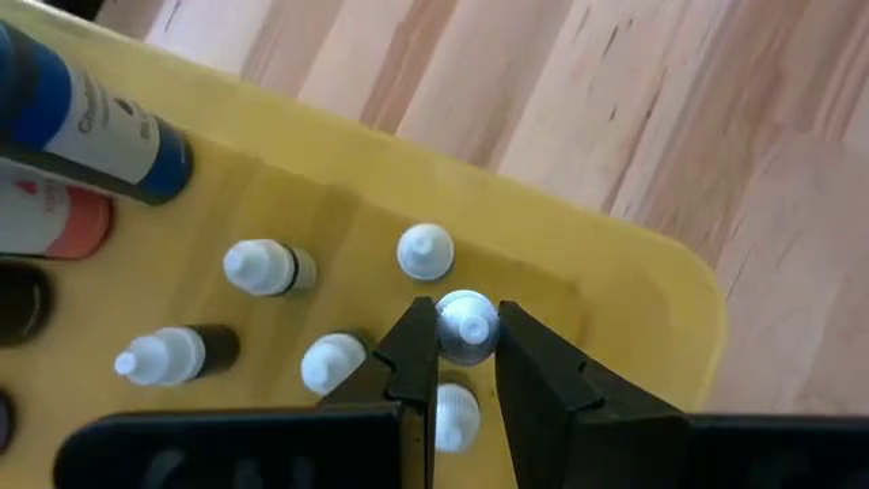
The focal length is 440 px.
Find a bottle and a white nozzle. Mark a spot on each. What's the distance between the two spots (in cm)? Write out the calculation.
Bottle: pixel (79, 133), depth ≈ 12.1 cm
White nozzle: pixel (427, 249), depth ≈ 12.3 cm
Offset in the image plane ≈ 10.2 cm
Depth offset = 12.3 − 12.1 = 0.2 cm
Straight-line distance = √(offset in the image plane² + depth offset²) = √(10.2² + 0.2²) = 10.2 cm
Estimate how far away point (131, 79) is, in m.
0.182
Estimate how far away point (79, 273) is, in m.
0.173
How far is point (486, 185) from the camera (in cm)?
17.2
